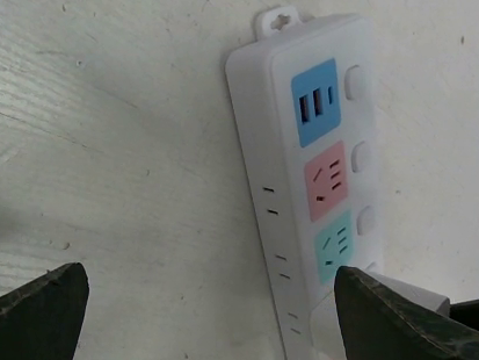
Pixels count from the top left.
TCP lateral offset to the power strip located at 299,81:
right 38 mm
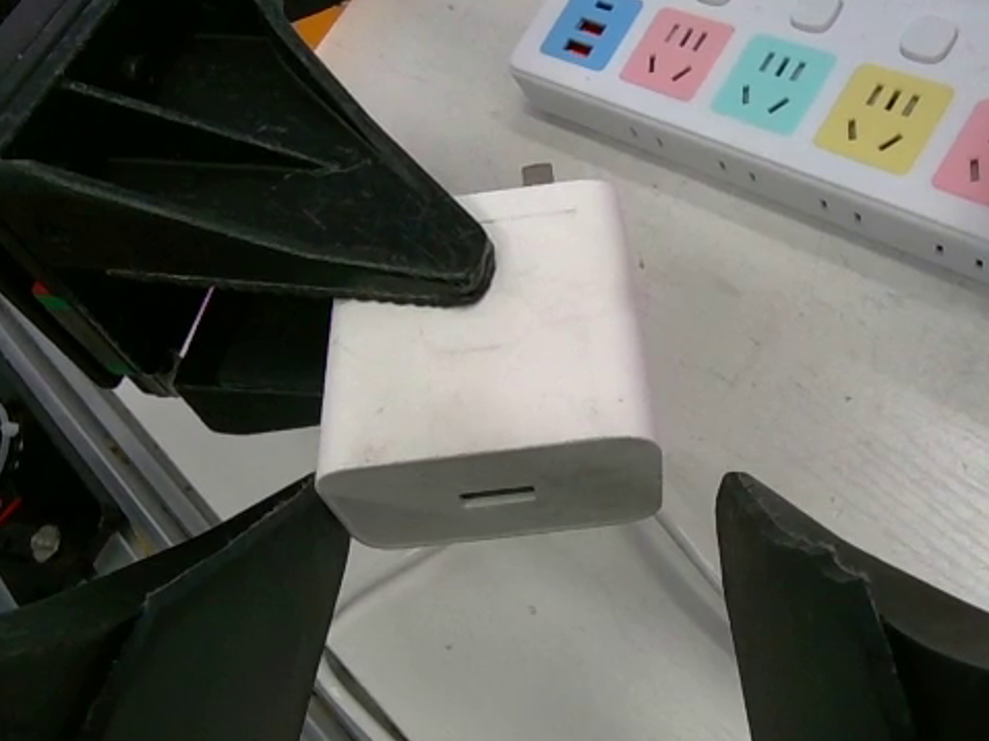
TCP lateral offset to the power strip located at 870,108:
right 107 mm
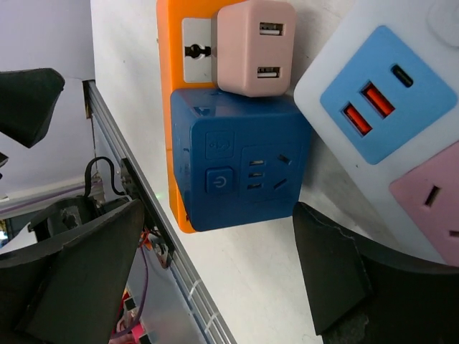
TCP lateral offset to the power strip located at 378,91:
right 57 mm
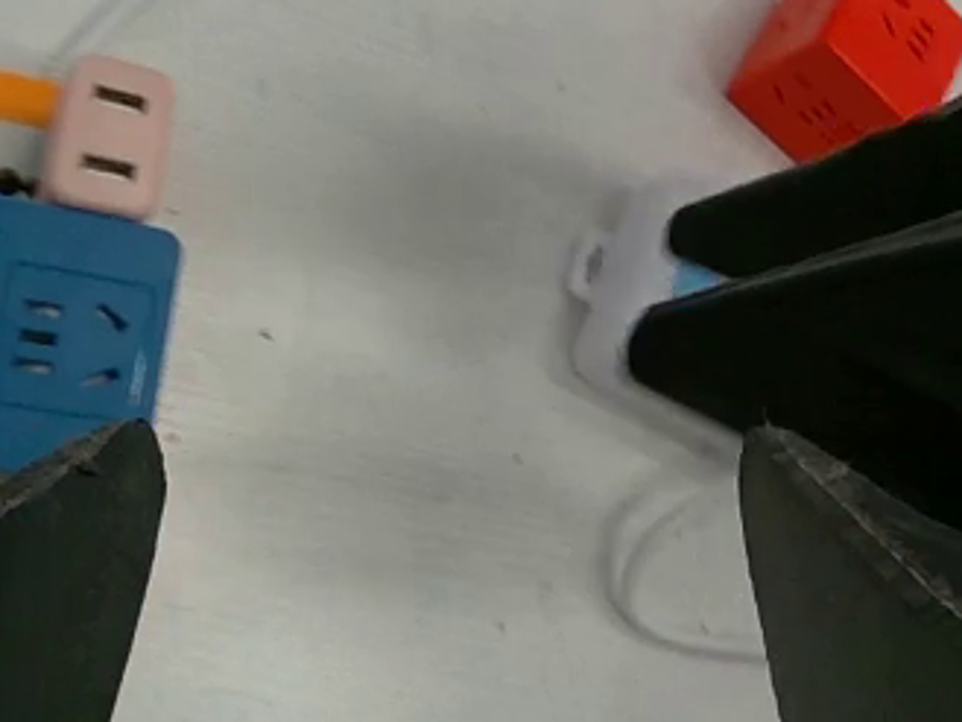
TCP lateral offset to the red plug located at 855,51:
right 136 mm
